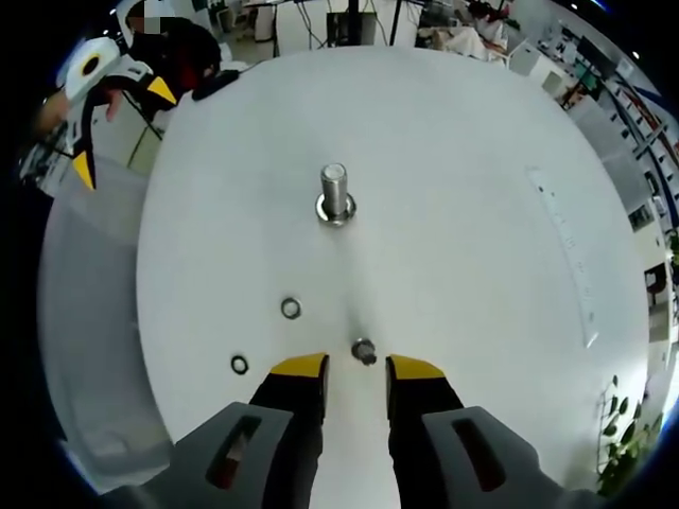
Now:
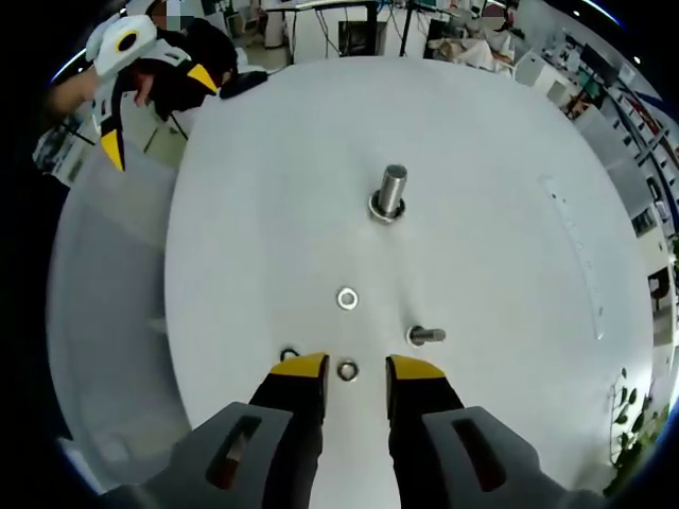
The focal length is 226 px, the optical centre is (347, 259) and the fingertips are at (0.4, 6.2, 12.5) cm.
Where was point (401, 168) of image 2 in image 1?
[340, 168]
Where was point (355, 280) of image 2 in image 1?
[301, 289]
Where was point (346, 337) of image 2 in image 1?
[291, 348]
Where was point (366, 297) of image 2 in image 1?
[312, 307]
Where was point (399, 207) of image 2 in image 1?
[348, 209]
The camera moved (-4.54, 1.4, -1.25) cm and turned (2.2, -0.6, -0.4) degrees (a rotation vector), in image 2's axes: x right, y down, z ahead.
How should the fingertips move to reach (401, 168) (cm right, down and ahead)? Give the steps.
Match in image 1: (340, 168)
Lens distortion: too large to triangulate
Depth ≈ 16.8 cm
Right of the camera ≈ 4.4 cm
Down from the camera ≈ -7.4 cm
Offset = (right, down, depth) - fingertips = (4.4, -7.4, 16.8) - (0.4, 6.2, 12.5) = (4.0, -13.6, 4.3) cm
If I closed now, would that point be between the fingertips? no
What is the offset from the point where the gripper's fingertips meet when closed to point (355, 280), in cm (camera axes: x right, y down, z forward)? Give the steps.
Match in image 1: (301, 289)
Lens distortion: small
Corrected for the turn = (301, 289) rotated by (-2.2, 0.6, 0.4) degrees = (303, 297)
Parallax in x = 303 - 355 = -52 px
Pixels from centre = 303 - 347 = -44 px
Depth = (focal length × move right - pixels from centre × move ahead) / parallax = (226 × (-4.54) - (-44) × (-1.25)) / (-52) = (-1026.04 - 55) / (-52) = -1081.04 / (-52) = 20.8 cm
Right of the camera = (x - centre x) × depth / focal length = (355 - 347) × 20.8 / 226 = 0.7 cm
Down from the camera = (y - centre y) × depth / focal length = (280 - 259) × 20.8 / 226 = 1.9 cm
Offset = (right, down, depth) - fingertips = (0.7, 1.9, 20.8) - (0.4, 6.2, 12.5) = (0.3, -4.3, 8.3) cm
If I closed now, would that point be between the fingertips? no
